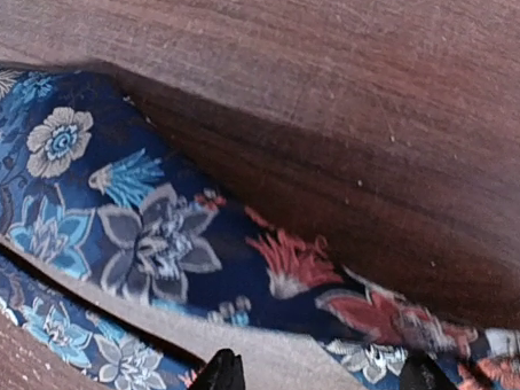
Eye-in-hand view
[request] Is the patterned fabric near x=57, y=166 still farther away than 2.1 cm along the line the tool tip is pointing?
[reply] yes
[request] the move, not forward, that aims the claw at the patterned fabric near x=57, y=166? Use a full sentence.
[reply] In the plane at right angles to the fingers, the tool must move to align with the patterned fabric near x=57, y=166 by 9.2 cm left and 3.8 cm up.
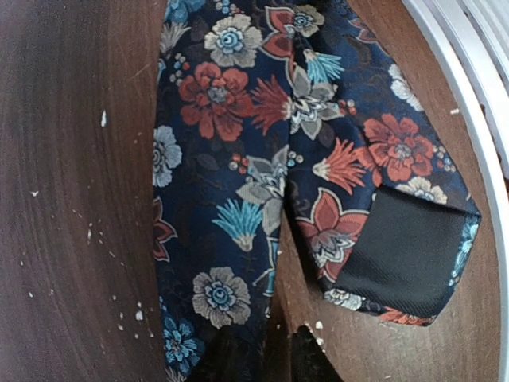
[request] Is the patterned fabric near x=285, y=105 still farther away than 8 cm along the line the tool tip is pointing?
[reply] no
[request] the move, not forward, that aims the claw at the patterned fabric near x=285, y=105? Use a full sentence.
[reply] In the plane at right angles to the fingers, the tool must move to align with the patterned fabric near x=285, y=105 by 0.7 cm right and 7.9 cm up.
